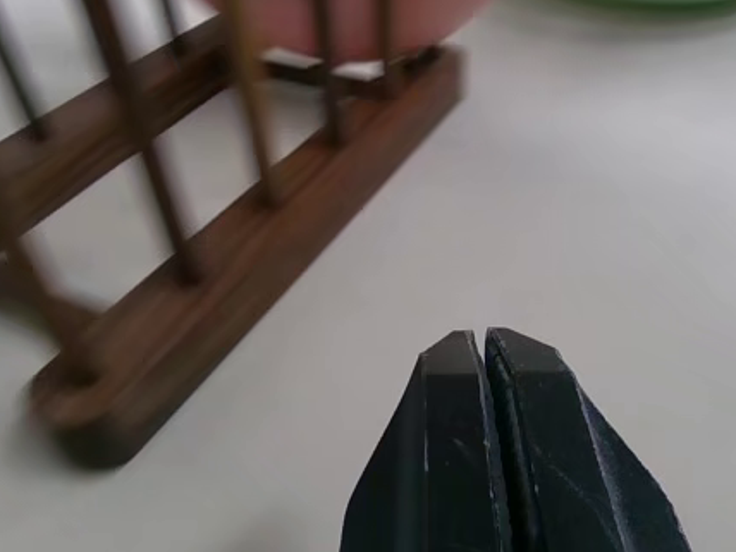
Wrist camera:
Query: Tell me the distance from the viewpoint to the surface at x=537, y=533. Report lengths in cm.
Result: About 6.0 centimetres.
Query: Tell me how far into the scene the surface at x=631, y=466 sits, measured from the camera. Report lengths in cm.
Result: The surface at x=631, y=466 sits about 6.7 centimetres away.
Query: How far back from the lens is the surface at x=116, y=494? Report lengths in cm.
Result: It's about 15.8 centimetres away.
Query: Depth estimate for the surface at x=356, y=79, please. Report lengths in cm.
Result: It's 25.7 centimetres away.
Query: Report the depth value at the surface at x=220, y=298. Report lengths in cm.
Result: Roughly 18.2 centimetres.
